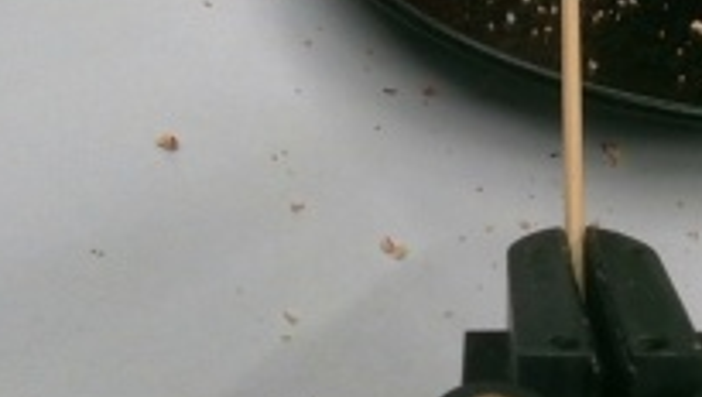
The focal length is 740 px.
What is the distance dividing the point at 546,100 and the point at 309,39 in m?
0.060

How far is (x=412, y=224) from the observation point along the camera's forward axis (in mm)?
153

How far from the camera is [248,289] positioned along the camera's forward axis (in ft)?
0.472

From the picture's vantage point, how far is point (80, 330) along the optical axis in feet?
0.458

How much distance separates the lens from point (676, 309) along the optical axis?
7.7cm

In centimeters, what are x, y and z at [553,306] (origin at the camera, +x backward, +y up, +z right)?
(-8.3, -1.2, 2.3)

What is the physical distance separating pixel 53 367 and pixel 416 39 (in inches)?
4.34

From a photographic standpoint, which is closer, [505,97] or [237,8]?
[505,97]

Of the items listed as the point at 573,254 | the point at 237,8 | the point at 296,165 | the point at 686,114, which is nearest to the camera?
the point at 573,254

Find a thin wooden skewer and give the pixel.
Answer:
[566, 46]

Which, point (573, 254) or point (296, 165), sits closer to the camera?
point (573, 254)

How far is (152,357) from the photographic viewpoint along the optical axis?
136mm

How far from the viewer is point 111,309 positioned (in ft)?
0.466

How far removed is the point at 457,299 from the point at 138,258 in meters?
0.061

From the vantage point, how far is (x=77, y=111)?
17.4cm

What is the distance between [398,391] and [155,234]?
5.7cm

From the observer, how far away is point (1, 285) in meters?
0.146

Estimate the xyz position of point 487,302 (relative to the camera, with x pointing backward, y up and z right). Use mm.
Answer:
(-140, -20, 26)
